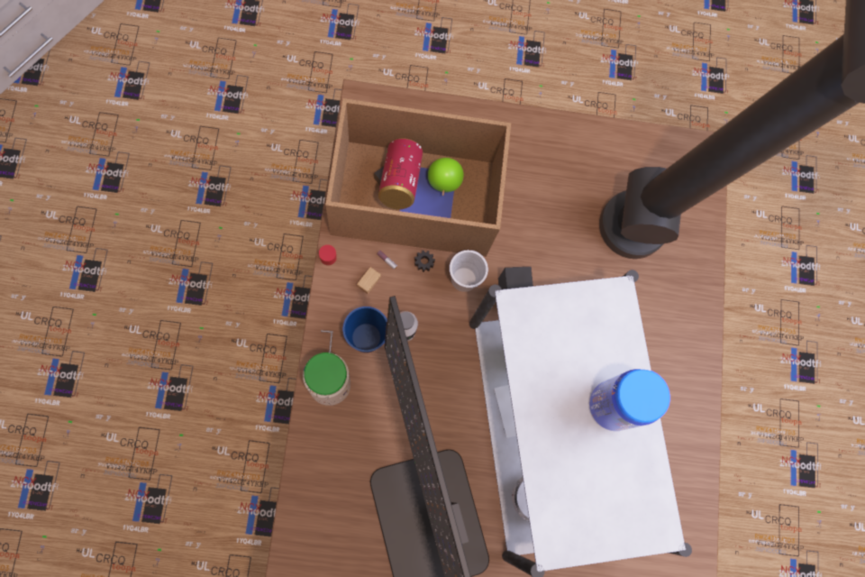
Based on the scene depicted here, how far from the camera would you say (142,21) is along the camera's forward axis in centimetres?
244.9

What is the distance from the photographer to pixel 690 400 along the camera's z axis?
1.499 metres

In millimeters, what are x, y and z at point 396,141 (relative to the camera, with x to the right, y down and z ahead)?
(-66, -270, 1474)

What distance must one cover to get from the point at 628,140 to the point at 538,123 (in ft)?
0.610

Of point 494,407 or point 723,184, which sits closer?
point 723,184

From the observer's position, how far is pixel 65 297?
7.319 ft

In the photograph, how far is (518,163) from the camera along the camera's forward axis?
1588 mm

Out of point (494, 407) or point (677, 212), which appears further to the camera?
point (494, 407)

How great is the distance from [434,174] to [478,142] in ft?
0.329

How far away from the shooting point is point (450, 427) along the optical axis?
1.453 meters

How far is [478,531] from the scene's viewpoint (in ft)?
4.607

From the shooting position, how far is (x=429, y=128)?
146.6 centimetres

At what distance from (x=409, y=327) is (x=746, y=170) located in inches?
23.55

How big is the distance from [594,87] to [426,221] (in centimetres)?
135.0

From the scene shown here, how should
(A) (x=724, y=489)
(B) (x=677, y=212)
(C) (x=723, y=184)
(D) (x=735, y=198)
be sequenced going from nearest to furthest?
(C) (x=723, y=184), (B) (x=677, y=212), (A) (x=724, y=489), (D) (x=735, y=198)

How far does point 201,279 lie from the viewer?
227.1 centimetres

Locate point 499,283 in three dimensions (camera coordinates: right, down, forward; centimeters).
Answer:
(12.7, -0.9, 151.1)
